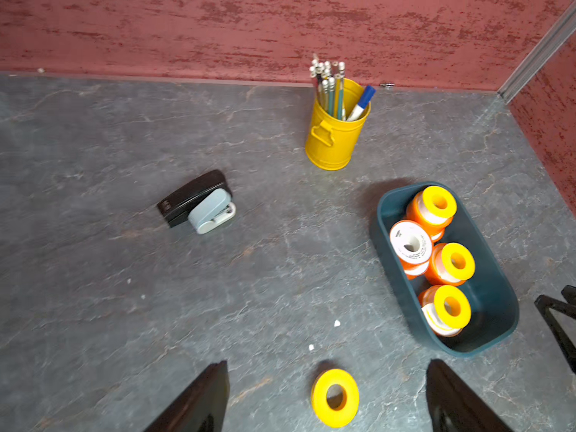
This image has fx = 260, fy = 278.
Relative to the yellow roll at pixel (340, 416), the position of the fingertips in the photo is higher.
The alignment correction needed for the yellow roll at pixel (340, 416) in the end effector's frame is 1.8 centimeters to the right and 24.2 centimeters down.
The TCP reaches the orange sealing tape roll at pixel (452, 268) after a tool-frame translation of 19.7 centimeters to the right, 14.6 centimeters down and 26.7 centimeters forward.
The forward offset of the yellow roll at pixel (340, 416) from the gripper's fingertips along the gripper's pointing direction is 11.8 centimeters.
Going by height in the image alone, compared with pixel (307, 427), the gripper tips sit higher.
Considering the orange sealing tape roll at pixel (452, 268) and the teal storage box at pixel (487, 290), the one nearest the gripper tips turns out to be the orange sealing tape roll.
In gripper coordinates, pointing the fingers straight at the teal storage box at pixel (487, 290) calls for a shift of 26.5 centimeters to the right and 18.8 centimeters down.
